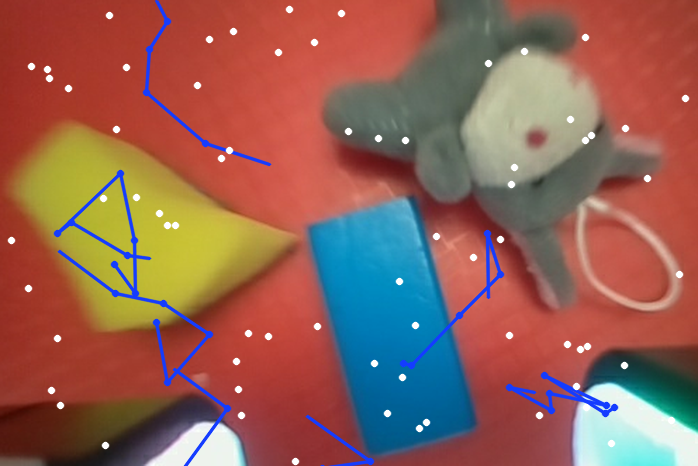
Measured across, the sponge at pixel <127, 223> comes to 6 cm.
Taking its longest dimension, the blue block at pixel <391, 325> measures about 6 cm.
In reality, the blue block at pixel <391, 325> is 3 cm wide.
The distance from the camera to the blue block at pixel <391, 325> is 11 cm.
